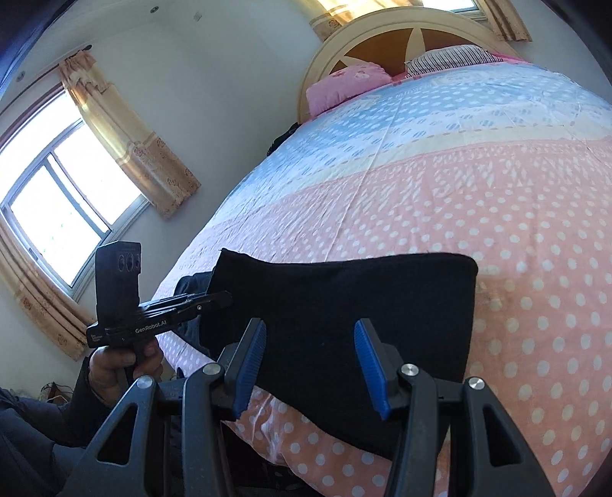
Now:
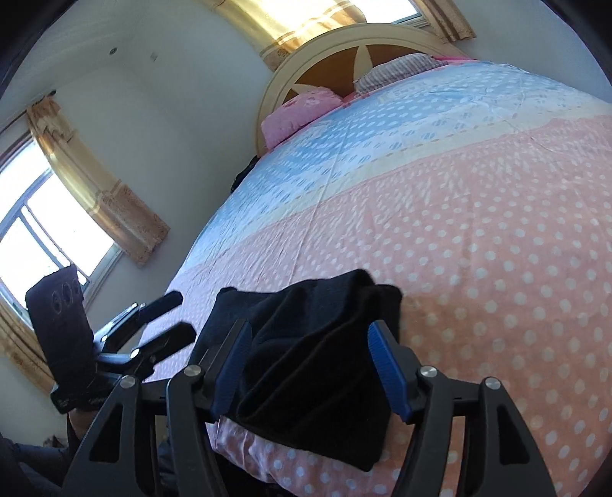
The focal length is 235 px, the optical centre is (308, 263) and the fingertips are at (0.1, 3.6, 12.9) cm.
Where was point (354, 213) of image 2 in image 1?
[409, 183]
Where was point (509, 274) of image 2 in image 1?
[572, 273]
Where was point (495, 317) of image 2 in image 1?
[558, 314]
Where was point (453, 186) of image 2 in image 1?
[516, 174]
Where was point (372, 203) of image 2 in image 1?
[430, 176]
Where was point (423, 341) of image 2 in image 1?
[485, 327]
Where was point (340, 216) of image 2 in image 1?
[393, 185]
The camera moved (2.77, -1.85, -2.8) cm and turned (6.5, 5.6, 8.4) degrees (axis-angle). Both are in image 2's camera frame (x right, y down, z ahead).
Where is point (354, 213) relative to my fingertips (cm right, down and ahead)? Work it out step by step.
Match in image 1: (409, 183)
Lens distortion: too large to triangulate
Depth by eye ~ 34.8 cm
Right of the camera ~ 6.9 cm
Down from the camera ~ -7.7 cm
From the fingertips = (right, down, depth) - fingertips = (6.9, -7.7, 34.8) - (0.1, 3.6, 12.9) = (6.8, -11.3, 21.9) cm
Between the fingers? no
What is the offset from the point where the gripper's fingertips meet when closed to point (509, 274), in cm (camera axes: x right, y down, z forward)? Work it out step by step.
Match in image 1: (572, 273)
Lens distortion: too large to triangulate
Depth by eye ~ 13.2 cm
Right of the camera ~ 15.6 cm
Down from the camera ~ 0.9 cm
From the fingertips = (right, down, depth) - fingertips = (15.6, 0.9, 13.2) - (0.1, 3.6, 12.9) = (15.5, -2.7, 0.3) cm
Between the fingers? no
